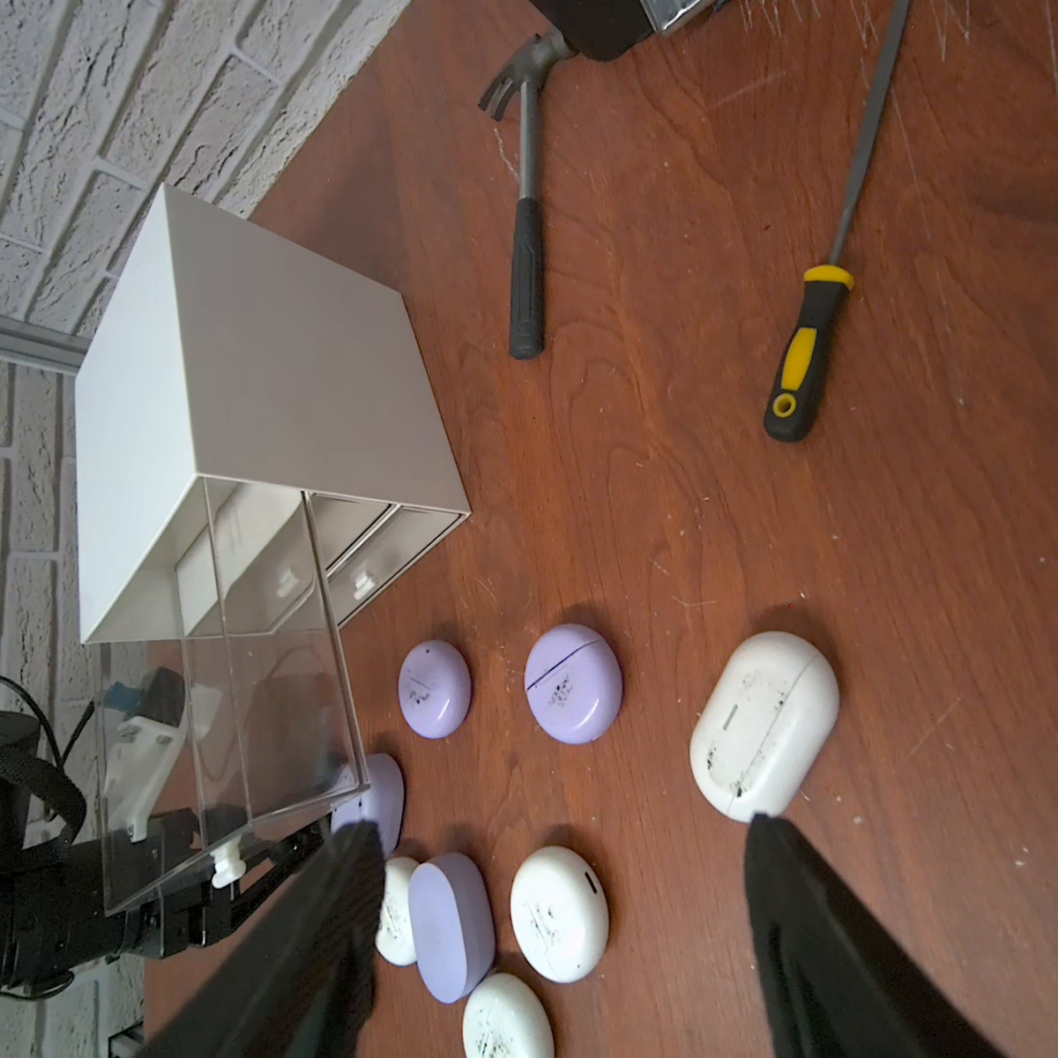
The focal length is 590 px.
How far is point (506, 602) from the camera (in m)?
0.319
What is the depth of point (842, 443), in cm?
22.0
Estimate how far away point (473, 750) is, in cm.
32.3
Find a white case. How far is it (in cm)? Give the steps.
Position in the image: (762, 723)
Edge pixels: (720, 811), (807, 642)
Apparent size = √((807 − 720)² + (811 − 642)²) = 190 px
Real size ≈ 6.5 cm
Depth = focal length × real size / apparent size = 590 × 6.5 / 190 = 20.2 cm
